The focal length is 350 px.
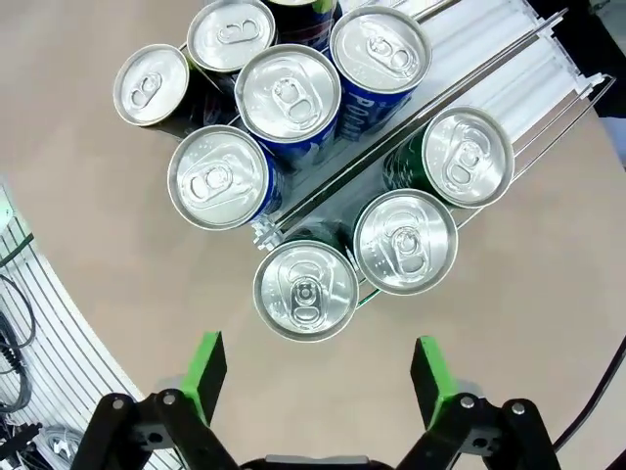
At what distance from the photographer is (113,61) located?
0.296 meters

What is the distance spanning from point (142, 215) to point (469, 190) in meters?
0.285

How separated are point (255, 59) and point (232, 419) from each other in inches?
13.22

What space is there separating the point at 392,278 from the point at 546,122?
0.873 feet

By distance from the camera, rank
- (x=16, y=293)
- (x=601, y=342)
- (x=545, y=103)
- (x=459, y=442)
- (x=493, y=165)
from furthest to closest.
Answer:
1. (x=16, y=293)
2. (x=601, y=342)
3. (x=545, y=103)
4. (x=493, y=165)
5. (x=459, y=442)

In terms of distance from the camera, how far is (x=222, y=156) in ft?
0.531

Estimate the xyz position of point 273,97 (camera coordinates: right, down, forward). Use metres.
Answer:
(-0.018, -0.069, 0.159)

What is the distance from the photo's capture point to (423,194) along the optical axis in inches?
6.40

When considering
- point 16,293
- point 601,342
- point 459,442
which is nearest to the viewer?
point 459,442

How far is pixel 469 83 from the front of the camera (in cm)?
28.3

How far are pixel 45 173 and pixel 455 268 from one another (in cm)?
44.5

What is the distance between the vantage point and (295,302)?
170 mm

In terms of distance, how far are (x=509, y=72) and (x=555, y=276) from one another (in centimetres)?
21.1

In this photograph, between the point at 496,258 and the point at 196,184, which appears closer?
the point at 196,184

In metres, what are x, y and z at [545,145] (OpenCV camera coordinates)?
(0.233, -0.096, 0.288)

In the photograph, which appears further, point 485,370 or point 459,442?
point 485,370

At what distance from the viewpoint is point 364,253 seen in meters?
0.167

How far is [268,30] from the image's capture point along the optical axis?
0.559ft

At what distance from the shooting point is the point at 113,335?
1.081ft

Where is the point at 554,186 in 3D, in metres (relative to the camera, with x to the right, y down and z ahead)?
(0.245, -0.056, 0.293)

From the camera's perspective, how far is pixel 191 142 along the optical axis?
0.163 m

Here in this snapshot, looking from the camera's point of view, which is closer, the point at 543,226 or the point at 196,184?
the point at 196,184

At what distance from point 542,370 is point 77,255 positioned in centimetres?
52.5
